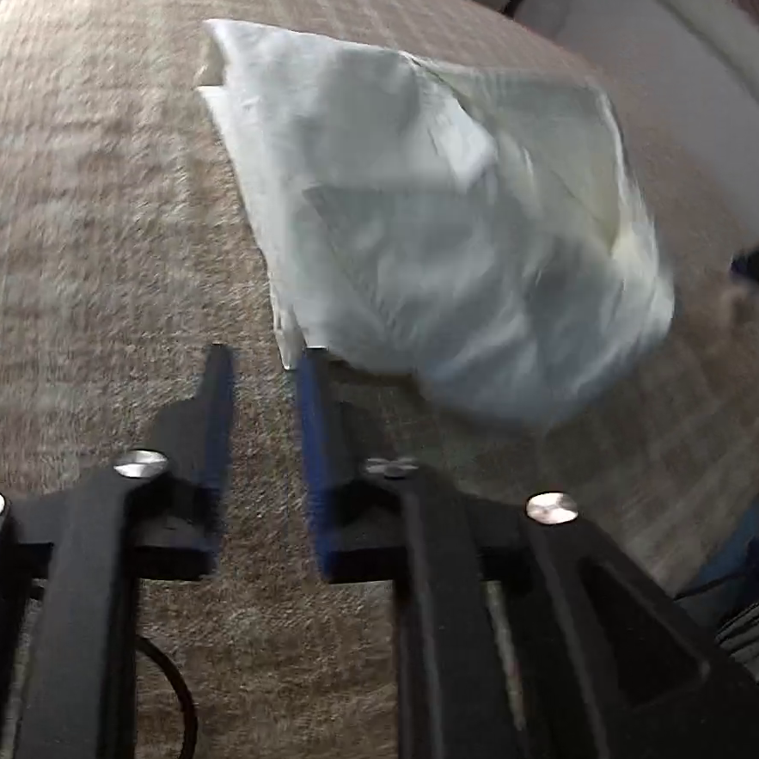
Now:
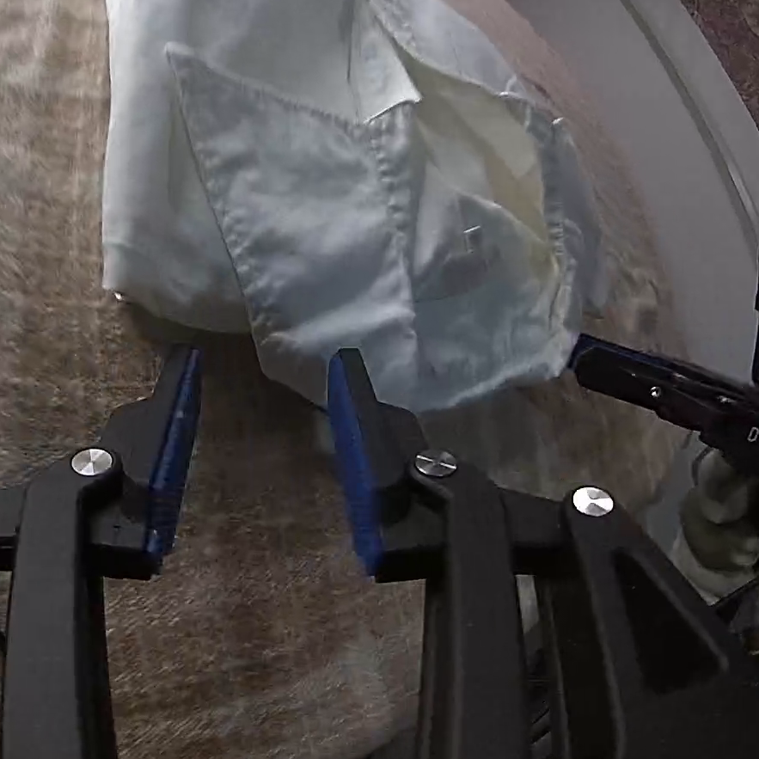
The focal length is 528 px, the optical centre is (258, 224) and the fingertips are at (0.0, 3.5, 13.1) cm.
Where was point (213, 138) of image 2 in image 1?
[353, 241]
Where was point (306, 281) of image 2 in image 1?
[445, 323]
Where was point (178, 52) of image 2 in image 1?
[311, 186]
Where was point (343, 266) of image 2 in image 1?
[470, 305]
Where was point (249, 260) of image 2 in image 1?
[400, 322]
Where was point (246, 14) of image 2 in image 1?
[347, 134]
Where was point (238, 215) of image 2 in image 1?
[386, 291]
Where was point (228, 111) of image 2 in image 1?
[359, 216]
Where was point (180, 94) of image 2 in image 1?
[319, 217]
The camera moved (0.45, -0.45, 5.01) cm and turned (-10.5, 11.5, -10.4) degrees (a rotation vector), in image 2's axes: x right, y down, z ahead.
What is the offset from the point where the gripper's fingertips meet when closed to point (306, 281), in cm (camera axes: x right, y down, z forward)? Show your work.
Match in image 1: (445, 323)
Lens distortion: too large to triangulate
Depth by eye ≈ 14.0 cm
Right of the camera = (x - centre x) · depth / focal length = (306 - 258) · 14.0 / 528 = 1.3 cm
Down from the camera = (y - centre y) · depth / focal length = (281 - 224) · 14.0 / 528 = 1.5 cm
From the fingertips = (right, down, depth) - fingertips = (1.3, 1.5, 14.0) - (0.0, 3.5, 13.1) = (1.3, -2.0, 0.9) cm
Between the fingers? maybe
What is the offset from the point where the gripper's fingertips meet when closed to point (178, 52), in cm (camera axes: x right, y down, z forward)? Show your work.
Match in image 1: (311, 186)
Lens distortion: too large to triangulate
Depth by eye ≈ 14.1 cm
Right of the camera ≈ -2.2 cm
Down from the camera ≈ -4.8 cm
From the fingertips = (right, down, depth) - fingertips = (-2.2, -4.8, 14.1) - (0.0, 3.5, 13.1) = (-2.2, -8.3, 1.0) cm
Between the fingers? no
